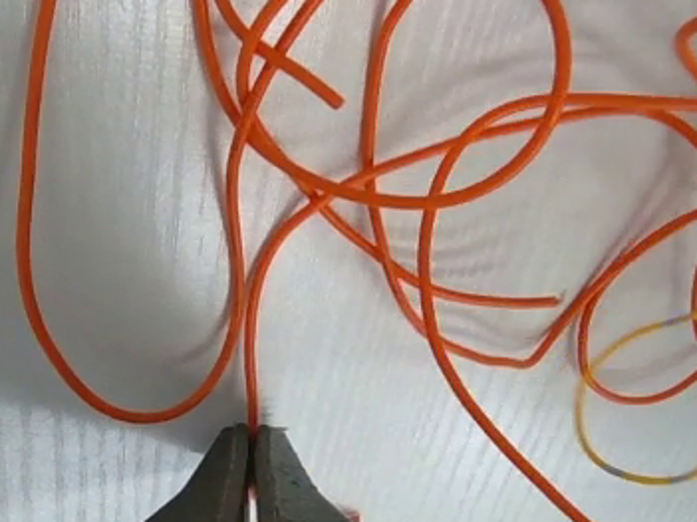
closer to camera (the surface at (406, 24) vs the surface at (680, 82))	the surface at (406, 24)
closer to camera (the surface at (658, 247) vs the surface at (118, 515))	the surface at (118, 515)
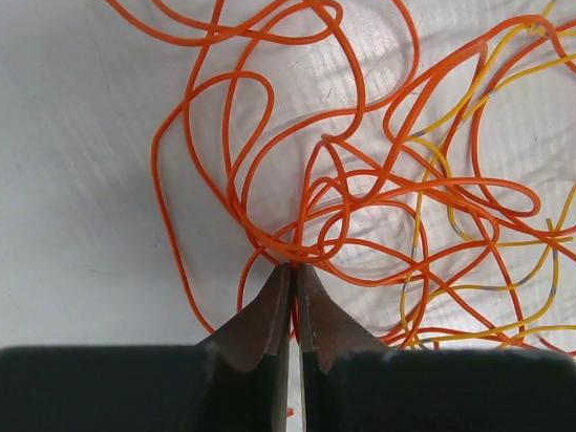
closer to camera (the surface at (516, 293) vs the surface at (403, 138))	the surface at (403, 138)
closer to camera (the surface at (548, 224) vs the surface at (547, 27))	the surface at (547, 27)
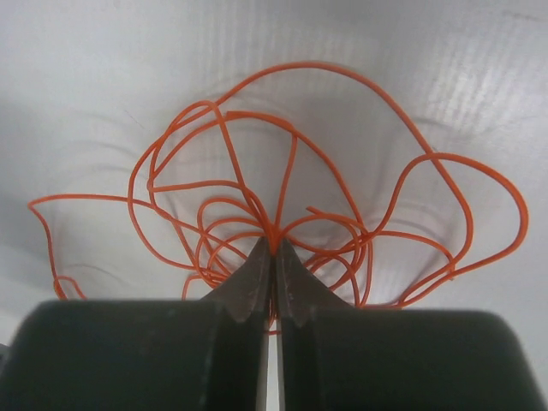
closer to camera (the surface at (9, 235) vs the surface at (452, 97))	the surface at (452, 97)
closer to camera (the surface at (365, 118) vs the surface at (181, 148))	the surface at (365, 118)
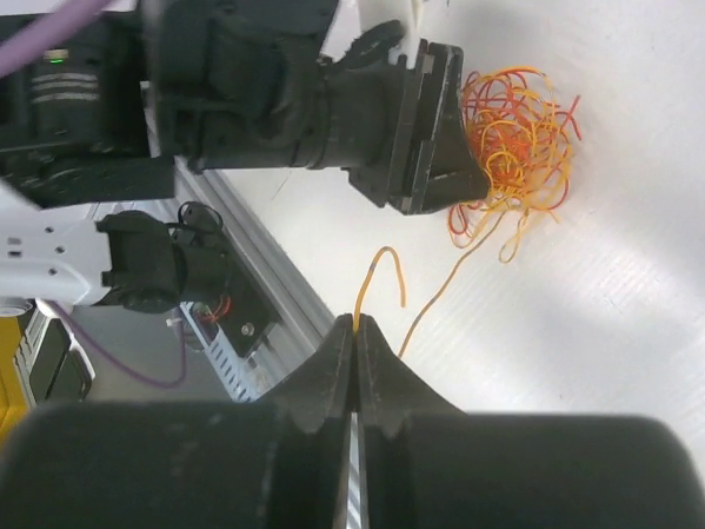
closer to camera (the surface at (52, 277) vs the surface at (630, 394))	the surface at (630, 394)
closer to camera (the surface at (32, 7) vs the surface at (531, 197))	the surface at (531, 197)
